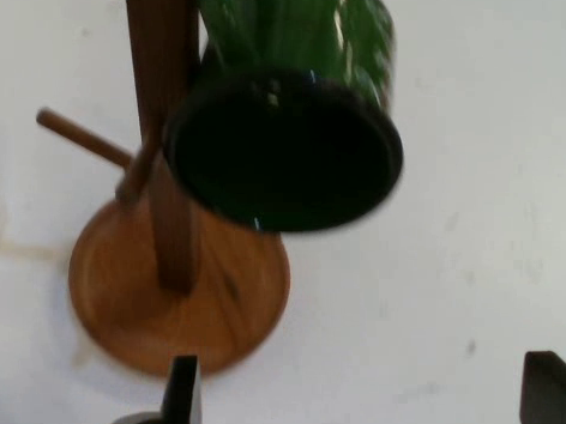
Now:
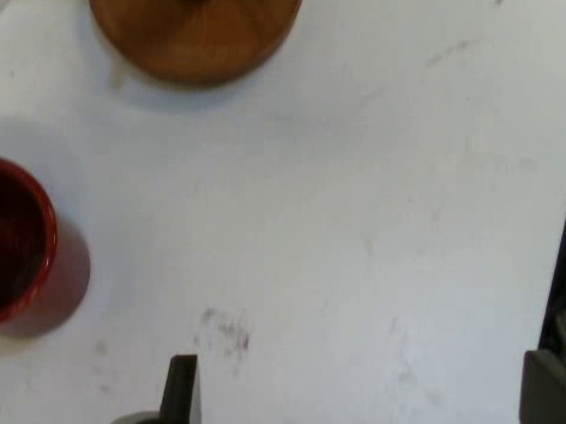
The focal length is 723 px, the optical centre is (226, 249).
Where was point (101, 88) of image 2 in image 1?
[61, 363]
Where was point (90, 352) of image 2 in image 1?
out of view
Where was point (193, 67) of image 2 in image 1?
[161, 363]
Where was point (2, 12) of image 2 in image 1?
out of view
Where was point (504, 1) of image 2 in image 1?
[474, 349]
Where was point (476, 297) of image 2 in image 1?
out of view
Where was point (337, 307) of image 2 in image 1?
out of view
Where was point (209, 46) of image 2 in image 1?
[181, 343]
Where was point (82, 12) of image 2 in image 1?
[58, 279]
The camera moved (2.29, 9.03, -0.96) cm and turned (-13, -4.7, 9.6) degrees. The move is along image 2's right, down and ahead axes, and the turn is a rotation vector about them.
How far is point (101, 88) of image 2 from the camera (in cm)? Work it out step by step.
Same point in image 1: (61, 363)
Lens distortion: small
Corrected for the turn = (61, 363) rotated by (13, 4.7, -9.6) degrees = (131, 218)
Parallax in y = 218 − 88 = 130 px
Pixels from centre = 218 − 249 = -31 px
Depth = (focal length × move down − pixels from centre × move ahead) / parallax = (723 × 9.03 − (-31) × (-0.96)) / 130 = (6528.69 − 29.76) / 130 = 6498.93 / 130 = 50.0 cm
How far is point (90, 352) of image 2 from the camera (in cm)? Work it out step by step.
Same point in image 1: out of view, so can't triangulate
Estimated depth ≈ 45.4 cm
